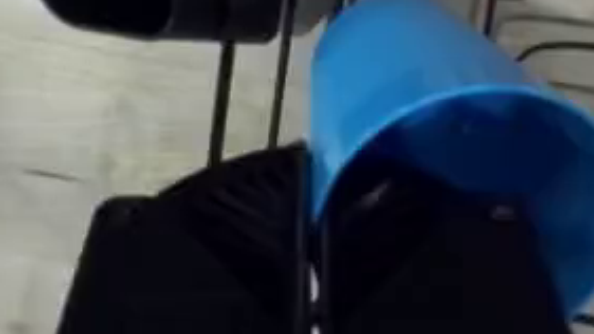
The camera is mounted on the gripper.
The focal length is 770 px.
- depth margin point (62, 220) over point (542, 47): 7.3cm.
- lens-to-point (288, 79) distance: 35.9cm.
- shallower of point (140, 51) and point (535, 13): Point (535, 13).
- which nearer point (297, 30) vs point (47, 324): Point (297, 30).
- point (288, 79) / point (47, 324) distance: 18.2cm.
